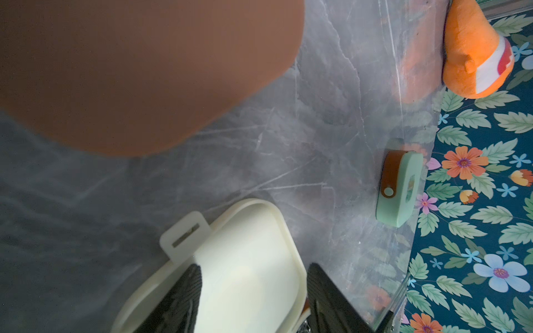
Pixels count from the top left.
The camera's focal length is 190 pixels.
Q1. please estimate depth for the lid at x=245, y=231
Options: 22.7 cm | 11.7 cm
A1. 11.7 cm

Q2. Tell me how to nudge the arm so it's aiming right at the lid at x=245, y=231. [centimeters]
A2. 0.8 cm to the left, 0.2 cm up.

